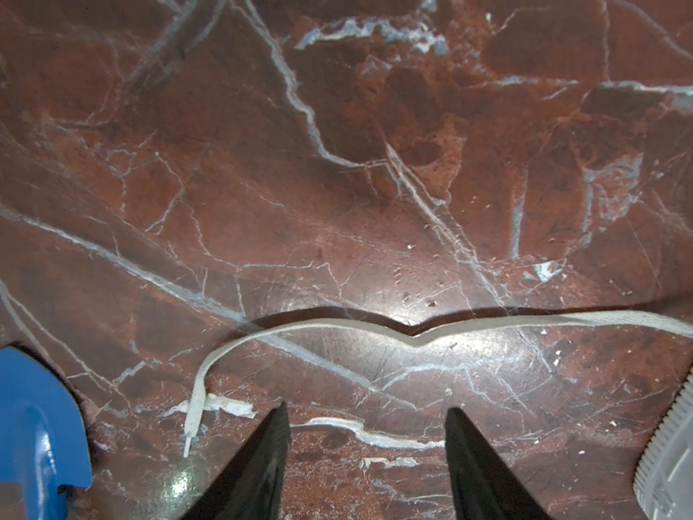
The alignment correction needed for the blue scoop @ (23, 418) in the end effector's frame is 20 centimeters to the left and 6 centimeters down.
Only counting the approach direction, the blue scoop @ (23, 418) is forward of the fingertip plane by 5 centimeters.
